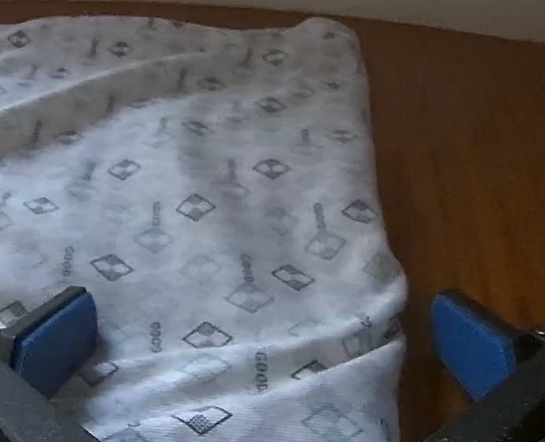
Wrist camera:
Between pixel (374, 27) and pixel (413, 144), the more distant from the lens is pixel (374, 27).
Pixel (139, 96) and pixel (145, 93) sit about 3mm from each other.
The direct distance between pixel (458, 246) and pixel (374, 27) works out to 166mm.
Of pixel (432, 392) and pixel (458, 246), the one nearer the lens is pixel (432, 392).
Pixel (145, 93) lies at roughly 233mm from the camera.
The range from the camera to pixel (80, 149) is 211mm.
The straight-line distance between pixel (413, 144) and pixel (432, 392) is 124mm.
Looking through the camera, pixel (139, 96) is about 232mm away.
